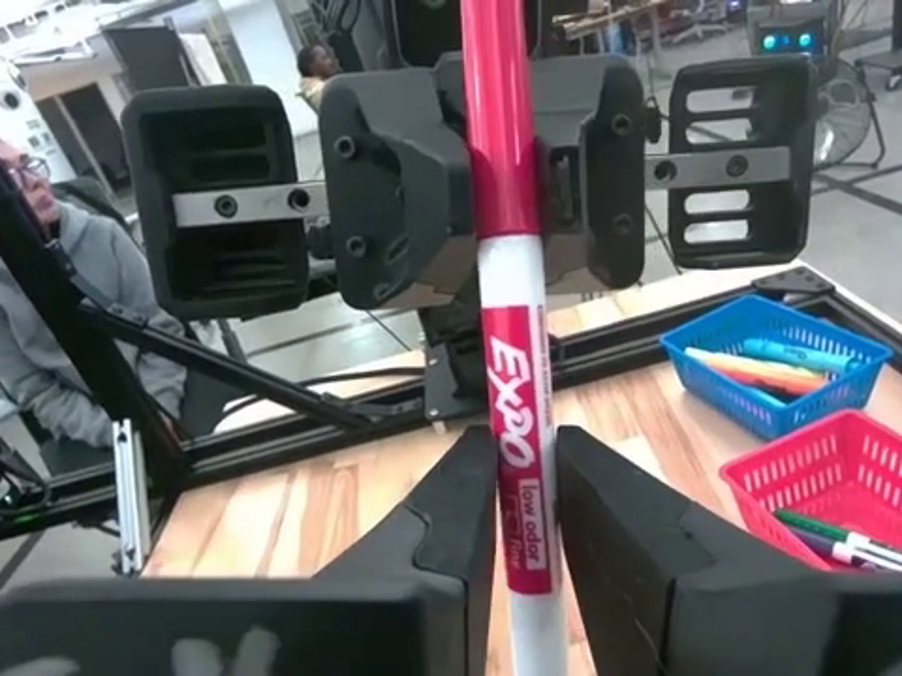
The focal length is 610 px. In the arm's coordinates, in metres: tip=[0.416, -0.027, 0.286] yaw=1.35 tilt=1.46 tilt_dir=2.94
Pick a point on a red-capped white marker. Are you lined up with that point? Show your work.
Red-capped white marker: pixel (500, 282)
Where the gripper would land if it went straight down: (522, 444)
Offset right in the image ~ 0.002 m
Offset up in the image ~ 0.006 m
Image right, in the arm's axes = (cos(yaw), sin(yaw)) = (cos(1.35), sin(1.35)) = (0.219, 0.976)
Image up, in the arm's axes = (-sin(yaw), cos(yaw)) = (-0.976, 0.219)
Move = offset right * image right + offset up * image up = 0.002 * (0.219, 0.976) + 0.006 * (-0.976, 0.219) = (-0.005, 0.003) m
Target = tip + move = (0.416, -0.027) + (-0.005, 0.003) = (0.411, -0.024) m
Distance to move = sqrt((-0.005)**2 + 0.003**2) = 0.006 m
Lined up (within 0.02 m)? 0.006 < 0.02, so yes
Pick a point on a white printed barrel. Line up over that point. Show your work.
White printed barrel: pixel (519, 451)
Where the gripper would land if it went straight down: (522, 444)
Offset right in the image ~ 0.000 m
Offset up in the image ~ -0.007 m
Image right, in the arm's axes = (cos(yaw), sin(yaw)) = (cos(1.35), sin(1.35)) = (0.219, 0.976)
Image up, in the arm's axes = (-sin(yaw), cos(yaw)) = (-0.976, 0.219)
Move = offset right * image right + offset up * image up = 0.000 * (0.219, 0.976) + (-0.007) * (-0.976, 0.219) = (0.007, -0.002) m
Target = tip + move = (0.416, -0.027) + (0.007, -0.002) = (0.423, -0.029) m
Distance to move = sqrt(0.007**2 + (-0.002)**2) = 0.007 m
Lined up before the move (within 0.02 m)? 0.007 < 0.02, so yes
